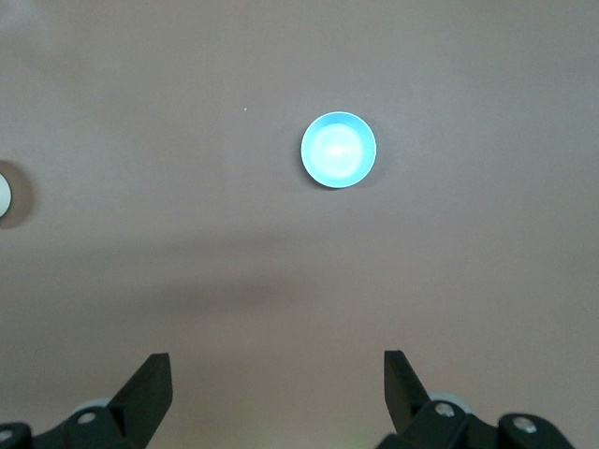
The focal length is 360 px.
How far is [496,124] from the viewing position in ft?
1.998

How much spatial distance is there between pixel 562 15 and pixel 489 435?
0.732 metres

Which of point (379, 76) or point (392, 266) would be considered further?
point (392, 266)

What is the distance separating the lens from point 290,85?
0.605m

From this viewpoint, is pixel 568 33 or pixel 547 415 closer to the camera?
pixel 568 33

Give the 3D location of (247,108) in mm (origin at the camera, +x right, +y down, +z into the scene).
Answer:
(-92, -198, 611)

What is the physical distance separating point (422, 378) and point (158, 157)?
61.9 cm

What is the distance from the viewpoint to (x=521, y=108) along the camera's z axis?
1.986ft

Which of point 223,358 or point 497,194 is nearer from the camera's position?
point 497,194

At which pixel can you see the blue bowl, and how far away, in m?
(338, 149), 0.613 m

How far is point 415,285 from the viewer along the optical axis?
645mm

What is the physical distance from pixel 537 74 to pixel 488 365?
0.517 metres

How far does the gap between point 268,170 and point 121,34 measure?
0.331m

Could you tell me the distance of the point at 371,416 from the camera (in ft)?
2.224

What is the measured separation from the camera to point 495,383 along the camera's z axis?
0.666 m

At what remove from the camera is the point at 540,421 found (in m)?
0.094

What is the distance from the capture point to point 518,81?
1.968 ft

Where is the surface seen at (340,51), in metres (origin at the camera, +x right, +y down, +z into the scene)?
(0.064, -0.289, 0.598)
